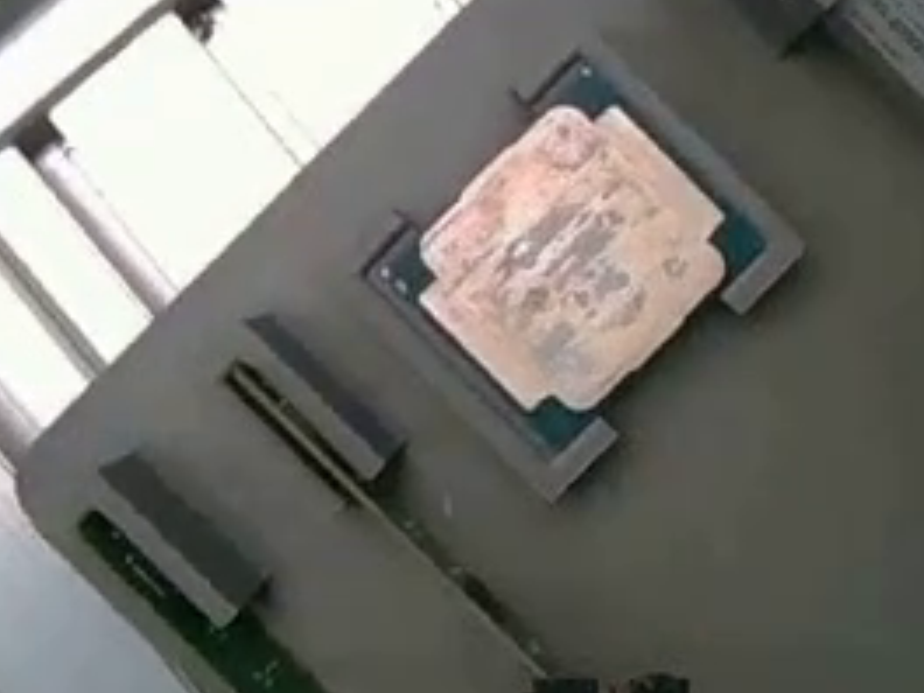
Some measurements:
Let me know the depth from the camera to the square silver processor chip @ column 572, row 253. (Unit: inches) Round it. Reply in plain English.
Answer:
The depth is 10 inches.
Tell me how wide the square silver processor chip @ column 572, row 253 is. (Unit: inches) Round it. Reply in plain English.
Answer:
2 inches wide.
